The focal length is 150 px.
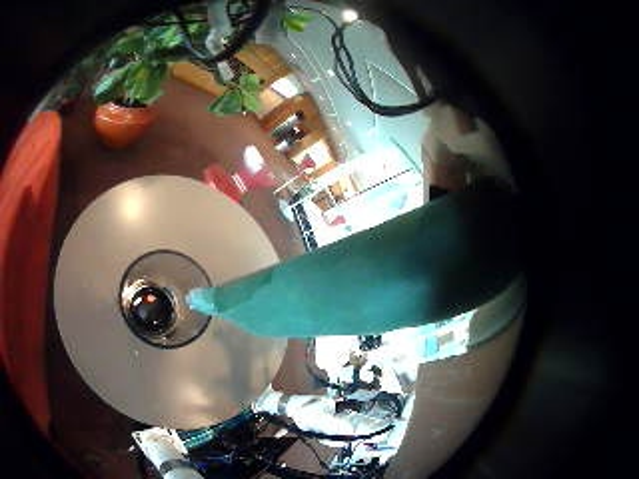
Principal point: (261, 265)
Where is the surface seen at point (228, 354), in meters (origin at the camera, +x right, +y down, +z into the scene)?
(-0.101, 0.283, 0.429)

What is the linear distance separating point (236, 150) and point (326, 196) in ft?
10.068

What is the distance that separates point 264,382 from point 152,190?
2.630 ft

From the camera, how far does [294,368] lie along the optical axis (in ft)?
5.661

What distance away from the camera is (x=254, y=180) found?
135.6 cm

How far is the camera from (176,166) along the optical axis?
1.400 m

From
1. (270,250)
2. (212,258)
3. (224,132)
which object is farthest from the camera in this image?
(224,132)

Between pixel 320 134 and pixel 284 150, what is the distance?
166.0 centimetres

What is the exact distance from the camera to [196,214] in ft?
1.692

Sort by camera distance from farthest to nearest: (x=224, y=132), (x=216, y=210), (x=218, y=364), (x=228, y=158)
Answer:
(x=224, y=132)
(x=228, y=158)
(x=216, y=210)
(x=218, y=364)

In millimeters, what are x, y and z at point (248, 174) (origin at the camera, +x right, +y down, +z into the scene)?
(-116, -903, 1333)

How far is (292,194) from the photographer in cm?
403.0

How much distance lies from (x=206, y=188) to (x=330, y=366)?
0.737 m

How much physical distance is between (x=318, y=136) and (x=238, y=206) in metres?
6.571

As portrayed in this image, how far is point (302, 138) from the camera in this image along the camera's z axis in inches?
186.31

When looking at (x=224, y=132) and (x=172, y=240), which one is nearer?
(x=172, y=240)

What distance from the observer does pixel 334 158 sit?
4.646 metres

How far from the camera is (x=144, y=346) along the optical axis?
0.274 metres

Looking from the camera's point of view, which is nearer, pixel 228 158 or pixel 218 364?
pixel 218 364

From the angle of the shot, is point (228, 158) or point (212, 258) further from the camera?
point (228, 158)

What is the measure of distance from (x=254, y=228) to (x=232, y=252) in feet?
0.756

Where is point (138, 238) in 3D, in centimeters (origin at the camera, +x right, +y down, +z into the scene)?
(-33.9, -7.6, 34.1)

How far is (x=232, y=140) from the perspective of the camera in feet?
8.903
